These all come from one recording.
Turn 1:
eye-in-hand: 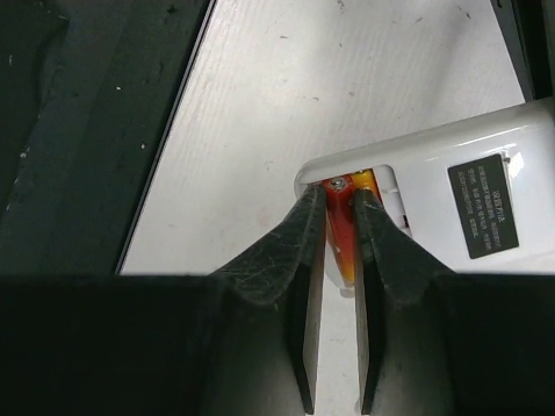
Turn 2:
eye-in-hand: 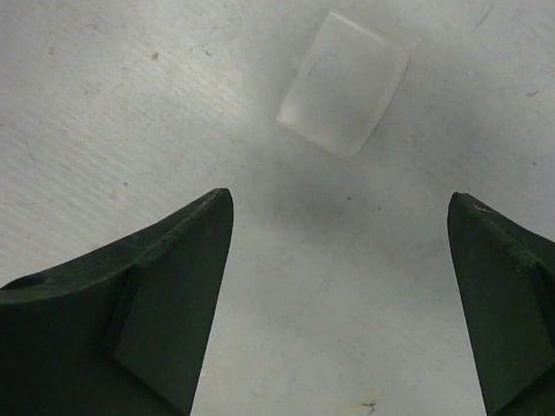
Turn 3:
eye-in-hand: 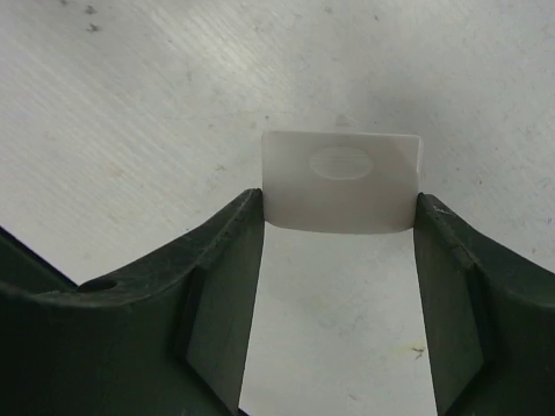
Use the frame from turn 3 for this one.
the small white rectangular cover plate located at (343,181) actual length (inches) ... 2.0
